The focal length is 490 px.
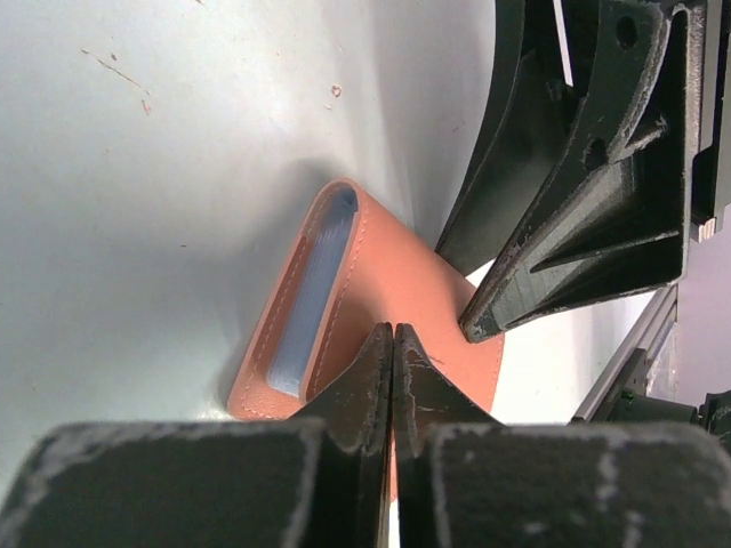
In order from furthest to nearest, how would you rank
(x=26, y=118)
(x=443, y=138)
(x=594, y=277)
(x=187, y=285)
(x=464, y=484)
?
(x=443, y=138) → (x=594, y=277) → (x=187, y=285) → (x=26, y=118) → (x=464, y=484)

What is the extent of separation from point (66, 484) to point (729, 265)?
0.750 meters

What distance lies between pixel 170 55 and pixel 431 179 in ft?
0.377

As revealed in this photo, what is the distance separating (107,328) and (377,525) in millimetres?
85

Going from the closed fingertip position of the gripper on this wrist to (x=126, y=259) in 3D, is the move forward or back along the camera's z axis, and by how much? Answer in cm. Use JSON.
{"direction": "back", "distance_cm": 2.8}

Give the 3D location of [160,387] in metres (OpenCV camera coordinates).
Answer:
(-0.052, 0.029, 0.129)

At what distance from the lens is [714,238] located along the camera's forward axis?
0.603 metres

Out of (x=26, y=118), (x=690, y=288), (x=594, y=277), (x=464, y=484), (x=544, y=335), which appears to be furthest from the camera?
(x=690, y=288)

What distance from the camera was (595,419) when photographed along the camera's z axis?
1.309ft

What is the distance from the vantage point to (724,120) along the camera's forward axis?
13.4cm

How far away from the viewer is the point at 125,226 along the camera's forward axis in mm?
120

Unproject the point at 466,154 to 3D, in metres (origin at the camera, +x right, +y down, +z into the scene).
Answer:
(0.048, -0.056, 0.229)

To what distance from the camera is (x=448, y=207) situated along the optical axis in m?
0.221

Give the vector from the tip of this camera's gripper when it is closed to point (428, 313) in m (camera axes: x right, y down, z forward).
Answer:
(0.013, -0.005, 0.020)

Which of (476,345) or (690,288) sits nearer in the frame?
(476,345)

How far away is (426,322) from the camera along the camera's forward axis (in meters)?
0.167

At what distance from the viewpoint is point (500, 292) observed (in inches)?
6.63

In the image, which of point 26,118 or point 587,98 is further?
point 587,98

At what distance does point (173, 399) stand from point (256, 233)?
0.167ft

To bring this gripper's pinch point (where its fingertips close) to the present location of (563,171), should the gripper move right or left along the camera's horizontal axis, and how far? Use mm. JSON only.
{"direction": "right", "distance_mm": 52}

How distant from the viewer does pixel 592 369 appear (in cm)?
39.5

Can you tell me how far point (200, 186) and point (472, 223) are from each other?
4.27 inches

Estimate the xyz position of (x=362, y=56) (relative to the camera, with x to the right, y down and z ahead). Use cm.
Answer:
(-0.1, -7.7, 17.4)

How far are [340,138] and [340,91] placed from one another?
16 mm

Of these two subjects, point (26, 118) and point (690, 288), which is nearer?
point (26, 118)

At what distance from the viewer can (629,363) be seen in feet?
1.538

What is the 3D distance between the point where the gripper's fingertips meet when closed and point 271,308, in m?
0.038
